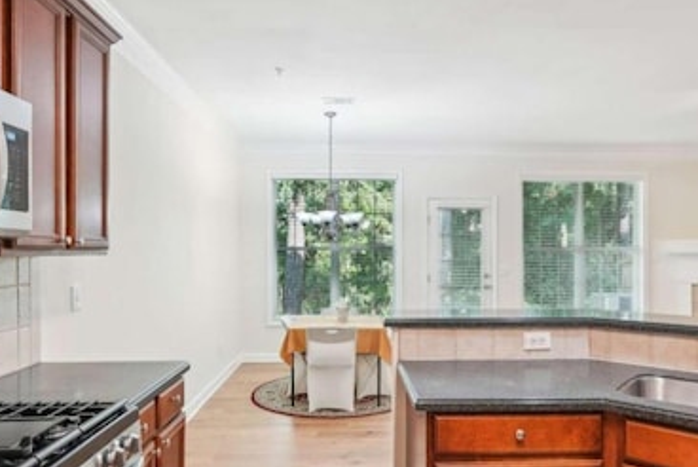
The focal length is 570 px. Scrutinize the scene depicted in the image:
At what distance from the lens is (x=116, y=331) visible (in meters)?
3.25

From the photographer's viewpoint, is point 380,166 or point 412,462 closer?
point 412,462

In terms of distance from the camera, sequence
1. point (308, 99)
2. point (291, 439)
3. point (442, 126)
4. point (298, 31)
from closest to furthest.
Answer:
point (298, 31), point (291, 439), point (308, 99), point (442, 126)

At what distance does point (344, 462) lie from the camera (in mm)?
3641

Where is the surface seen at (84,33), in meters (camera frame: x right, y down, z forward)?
(-0.99, -0.75, 2.23)

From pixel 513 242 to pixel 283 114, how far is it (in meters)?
3.21

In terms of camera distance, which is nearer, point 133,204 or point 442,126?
point 133,204

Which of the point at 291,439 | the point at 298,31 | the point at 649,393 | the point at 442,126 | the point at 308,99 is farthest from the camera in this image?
the point at 442,126

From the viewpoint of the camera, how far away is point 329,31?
342cm

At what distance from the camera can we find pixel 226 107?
17.4 feet

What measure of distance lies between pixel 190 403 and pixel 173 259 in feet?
3.98

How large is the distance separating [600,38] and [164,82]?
291 centimetres

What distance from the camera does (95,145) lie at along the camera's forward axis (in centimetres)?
229

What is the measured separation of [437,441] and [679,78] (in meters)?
3.81

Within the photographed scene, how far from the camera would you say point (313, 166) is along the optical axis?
275 inches

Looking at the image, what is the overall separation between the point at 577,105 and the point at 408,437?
3878 millimetres

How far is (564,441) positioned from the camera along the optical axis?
72.0 inches

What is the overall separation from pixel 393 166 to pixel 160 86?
3452mm

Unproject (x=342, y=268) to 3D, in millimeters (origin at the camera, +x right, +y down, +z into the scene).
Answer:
(-71, 441, 7019)

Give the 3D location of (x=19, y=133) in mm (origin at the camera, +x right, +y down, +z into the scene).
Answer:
(-927, -278, 1666)

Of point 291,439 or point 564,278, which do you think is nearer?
point 291,439

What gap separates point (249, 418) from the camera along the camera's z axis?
4.58 meters

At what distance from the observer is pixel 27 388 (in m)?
1.98
